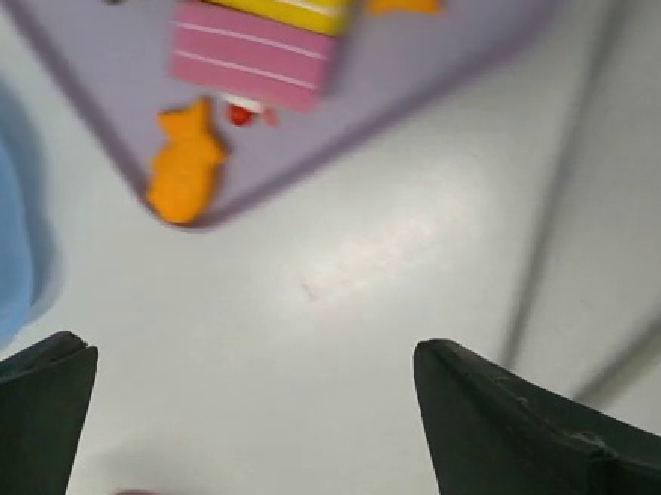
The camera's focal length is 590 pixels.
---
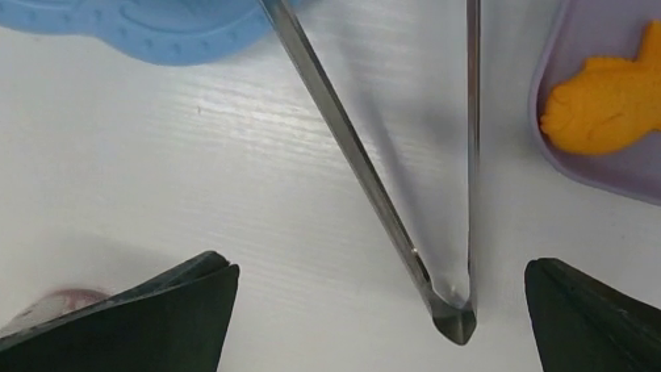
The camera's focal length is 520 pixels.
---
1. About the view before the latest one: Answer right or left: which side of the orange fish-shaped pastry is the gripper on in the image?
right
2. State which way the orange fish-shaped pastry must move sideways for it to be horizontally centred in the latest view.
left
